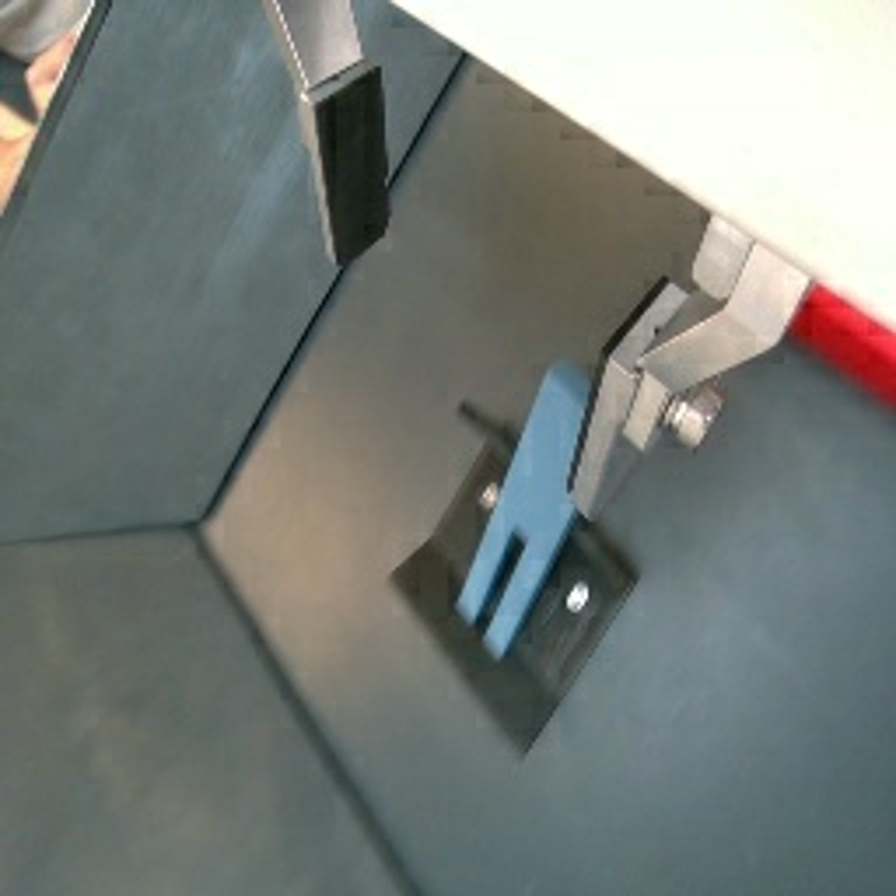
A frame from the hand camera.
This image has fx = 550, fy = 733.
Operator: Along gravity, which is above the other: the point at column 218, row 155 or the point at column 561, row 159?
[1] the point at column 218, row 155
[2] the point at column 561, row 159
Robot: 1
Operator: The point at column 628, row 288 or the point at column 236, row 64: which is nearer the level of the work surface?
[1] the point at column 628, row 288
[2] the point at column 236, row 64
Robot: 1
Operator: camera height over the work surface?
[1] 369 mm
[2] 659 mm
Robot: 1
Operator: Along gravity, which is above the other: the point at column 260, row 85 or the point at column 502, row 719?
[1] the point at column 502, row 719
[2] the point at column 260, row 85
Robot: 2
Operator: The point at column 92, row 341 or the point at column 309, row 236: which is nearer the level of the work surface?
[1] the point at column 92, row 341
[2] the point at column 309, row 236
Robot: 2
